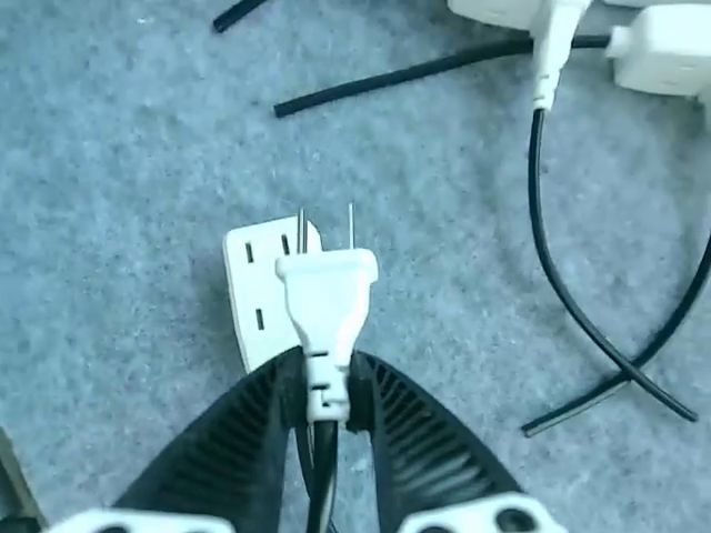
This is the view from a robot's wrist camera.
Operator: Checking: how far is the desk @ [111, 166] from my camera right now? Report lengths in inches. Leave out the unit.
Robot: 7.1
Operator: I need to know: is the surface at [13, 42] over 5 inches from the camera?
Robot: yes
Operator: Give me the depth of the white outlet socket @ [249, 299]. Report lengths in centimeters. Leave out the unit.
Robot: 15.7
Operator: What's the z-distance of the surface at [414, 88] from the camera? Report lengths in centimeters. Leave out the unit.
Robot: 19.5
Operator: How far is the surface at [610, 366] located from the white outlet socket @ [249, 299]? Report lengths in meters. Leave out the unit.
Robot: 0.130
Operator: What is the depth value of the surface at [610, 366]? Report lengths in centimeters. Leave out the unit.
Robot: 18.2
